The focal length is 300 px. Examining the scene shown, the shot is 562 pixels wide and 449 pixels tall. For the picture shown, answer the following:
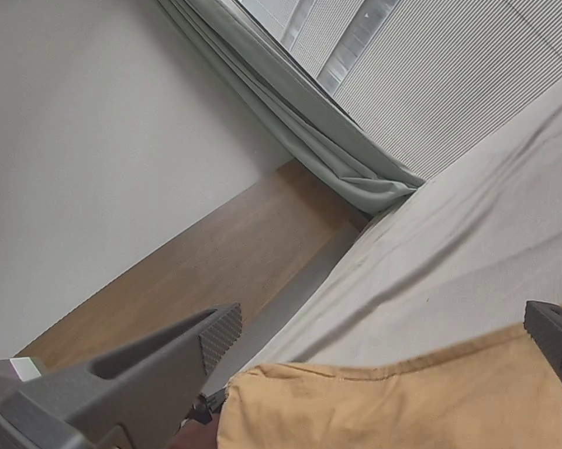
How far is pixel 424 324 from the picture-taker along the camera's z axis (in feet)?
1.057

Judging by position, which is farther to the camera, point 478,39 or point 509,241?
point 478,39

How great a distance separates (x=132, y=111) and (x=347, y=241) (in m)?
1.121

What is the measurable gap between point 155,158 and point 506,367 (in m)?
1.335

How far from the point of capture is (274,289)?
3.786ft

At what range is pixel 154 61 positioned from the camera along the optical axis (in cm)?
144.2

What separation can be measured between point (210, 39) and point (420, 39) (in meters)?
1.027

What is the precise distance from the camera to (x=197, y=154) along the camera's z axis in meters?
1.320

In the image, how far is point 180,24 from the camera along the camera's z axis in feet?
4.837

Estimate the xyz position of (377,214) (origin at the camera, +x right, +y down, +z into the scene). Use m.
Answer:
(0.413, -0.037, 1.278)

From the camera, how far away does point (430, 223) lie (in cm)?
61.3

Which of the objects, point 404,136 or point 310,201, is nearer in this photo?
point 404,136

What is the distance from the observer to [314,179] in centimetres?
139.6

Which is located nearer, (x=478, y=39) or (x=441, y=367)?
(x=441, y=367)

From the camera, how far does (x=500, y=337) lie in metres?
0.190

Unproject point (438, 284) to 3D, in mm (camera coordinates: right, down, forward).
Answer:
(200, 87, 367)

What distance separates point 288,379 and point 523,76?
0.983 m

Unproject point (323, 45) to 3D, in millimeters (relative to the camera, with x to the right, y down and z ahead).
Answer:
(142, -744, 1125)

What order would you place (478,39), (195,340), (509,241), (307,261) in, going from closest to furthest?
(195,340) < (509,241) < (478,39) < (307,261)

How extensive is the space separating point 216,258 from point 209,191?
0.944ft

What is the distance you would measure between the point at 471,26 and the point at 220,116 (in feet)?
3.780

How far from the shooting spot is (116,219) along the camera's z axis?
112.4 cm

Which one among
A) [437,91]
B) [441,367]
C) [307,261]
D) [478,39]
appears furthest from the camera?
[307,261]
